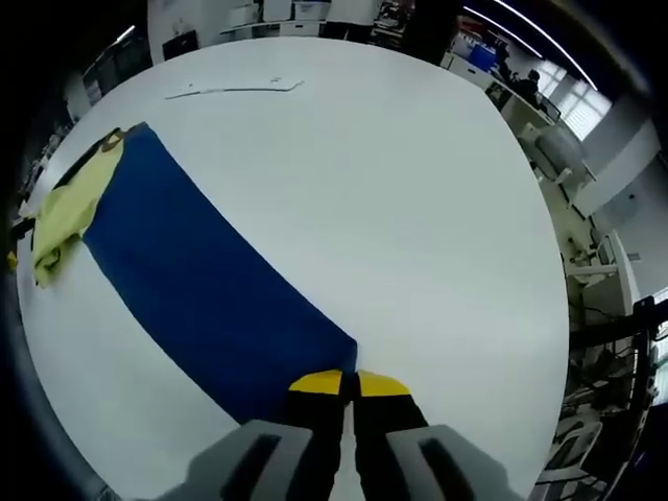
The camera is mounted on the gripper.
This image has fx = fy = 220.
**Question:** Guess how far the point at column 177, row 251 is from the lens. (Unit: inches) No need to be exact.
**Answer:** It's roughly 5 inches from the lens.

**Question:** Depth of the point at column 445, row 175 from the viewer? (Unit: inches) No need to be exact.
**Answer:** Maybe 8 inches.

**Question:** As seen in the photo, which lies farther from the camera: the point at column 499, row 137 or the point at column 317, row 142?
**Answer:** It's the point at column 499, row 137.

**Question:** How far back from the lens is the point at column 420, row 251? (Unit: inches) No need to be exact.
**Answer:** That's 6 inches.

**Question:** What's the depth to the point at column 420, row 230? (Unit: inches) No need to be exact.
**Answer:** Roughly 7 inches from the viewpoint.

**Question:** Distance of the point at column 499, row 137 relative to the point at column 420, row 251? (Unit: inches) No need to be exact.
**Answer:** 15 inches or so.

